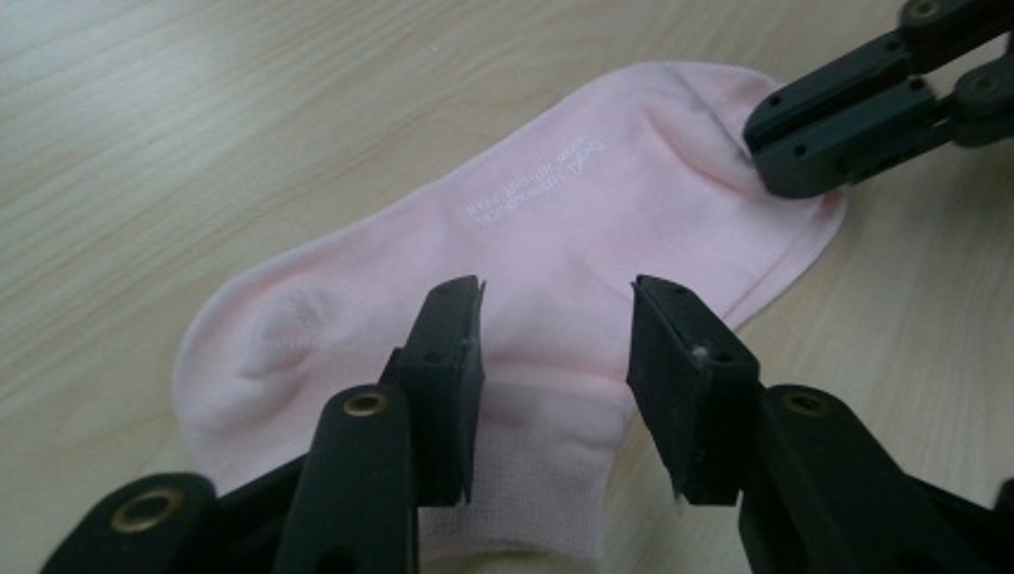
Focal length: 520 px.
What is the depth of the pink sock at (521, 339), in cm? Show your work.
True size ≈ 9.3 cm
Endpoints: (435, 182), (603, 488)
Size in pixels = √((603 - 435)² + (488 - 182)²) = 349 px
Distance = focal length · true size / size in pixels = 520 · 9.3 / 349 = 13.9 cm
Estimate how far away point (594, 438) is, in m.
0.114
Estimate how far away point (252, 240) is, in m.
0.141
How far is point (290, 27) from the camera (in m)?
0.184
